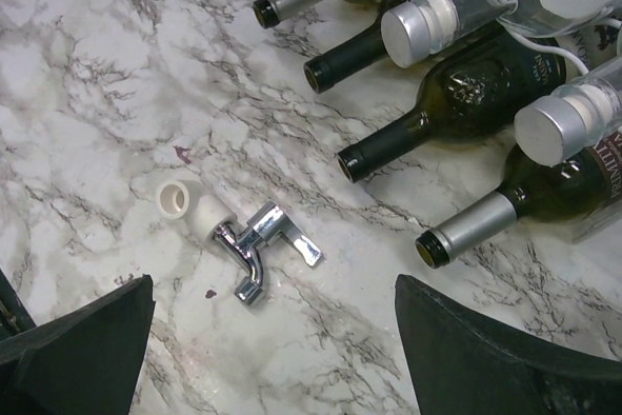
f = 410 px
Query: Along the gripper's pointing direction, would the wine bottle near (x=566, y=192) lie beyond a 30 centimetres advance? (yes/no)
Result: No.
Query: Work out how far the silver cap near (x=550, y=130) is from the camera's viewpoint. Report lengths in centimetres. Roughly is fine. Spell it out.
Result: Nineteen centimetres.
Query: In which direction and by how much should the end effector translate sideways to align with the silver cap near (x=550, y=130), in centimetres? Roughly is fine. Spell it out.
Result: Thirteen centimetres right.
Query: Before grasping the label near (x=606, y=151), should you move the gripper right? (yes/no)
Result: Yes.
